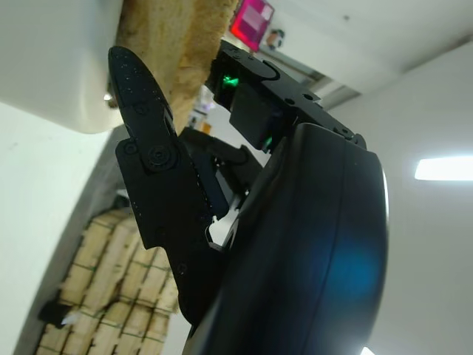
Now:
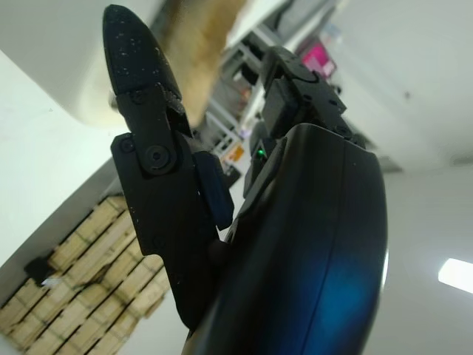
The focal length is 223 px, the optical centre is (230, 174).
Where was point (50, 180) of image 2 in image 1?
[37, 221]
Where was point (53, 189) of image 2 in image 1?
[43, 230]
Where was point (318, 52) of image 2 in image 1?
[252, 0]
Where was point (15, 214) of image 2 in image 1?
[15, 270]
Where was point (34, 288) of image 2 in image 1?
[56, 331]
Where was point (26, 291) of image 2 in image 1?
[50, 337]
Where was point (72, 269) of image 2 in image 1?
[86, 299]
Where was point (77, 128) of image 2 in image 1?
[44, 157]
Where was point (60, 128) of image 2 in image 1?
[26, 163]
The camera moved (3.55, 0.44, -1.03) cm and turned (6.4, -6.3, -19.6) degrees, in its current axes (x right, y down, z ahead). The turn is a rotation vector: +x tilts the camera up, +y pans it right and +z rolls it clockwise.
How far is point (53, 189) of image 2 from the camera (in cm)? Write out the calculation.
Same point in image 1: (43, 230)
Lens distortion: small
Without the rotation = (43, 230) rotated by (-6.4, 6.3, 19.6) degrees = (67, 192)
Parallax in x = 67 - 53 = 14 px
Pixels from centre = 67 - 230 = -163 px
Depth = (focal length × move right - pixels from centre × move ahead) / parallax = (223 × 3.55 - (-163) × (-1.03)) / 14 = (791.65 - 167.89) / 14 = 623.76 / 14 = 44.6 cm
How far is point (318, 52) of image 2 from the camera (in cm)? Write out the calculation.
Same point in image 1: (252, 0)
Lens distortion: small
Without the rotation = (252, 0) rotated by (-6.4, 6.3, 19.6) degrees = (325, 52)
Parallax in x = 325 - 318 = 7 px, too small to triangulate
Estimated depth ≈ 137.2 cm
